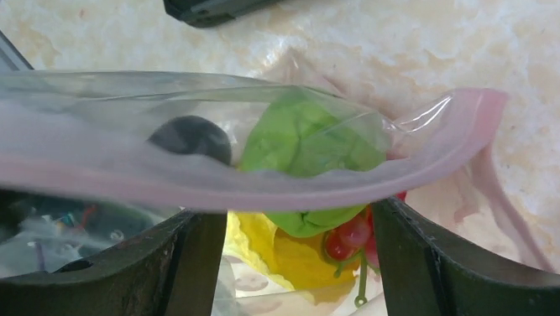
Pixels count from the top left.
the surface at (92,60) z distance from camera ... 431 mm
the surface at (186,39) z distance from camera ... 382 mm
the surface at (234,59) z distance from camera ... 364 mm
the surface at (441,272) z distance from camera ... 74 mm
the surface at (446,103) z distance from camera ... 293 mm
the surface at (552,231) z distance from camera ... 273 mm
